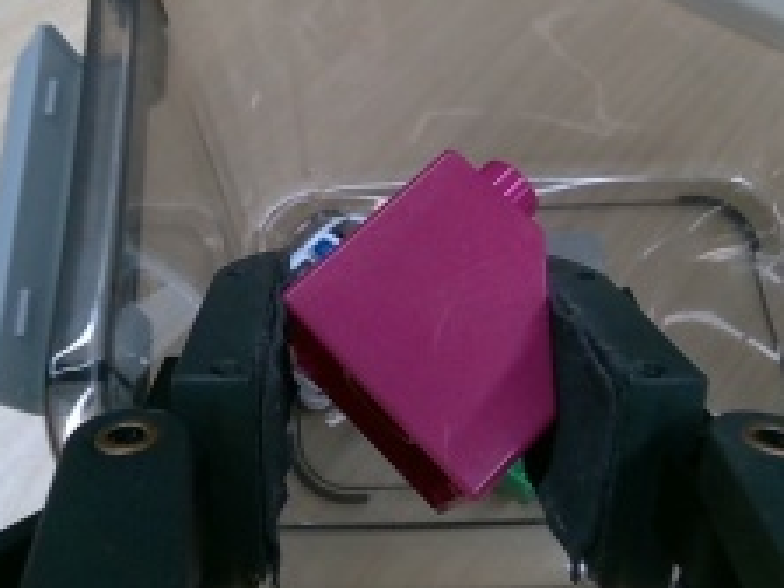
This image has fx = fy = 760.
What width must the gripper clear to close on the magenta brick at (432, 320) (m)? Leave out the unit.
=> 0.033
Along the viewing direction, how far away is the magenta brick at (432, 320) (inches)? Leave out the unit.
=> 3.6
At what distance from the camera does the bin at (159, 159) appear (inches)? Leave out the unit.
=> 6.8
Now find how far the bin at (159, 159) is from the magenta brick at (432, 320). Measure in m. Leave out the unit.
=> 0.101
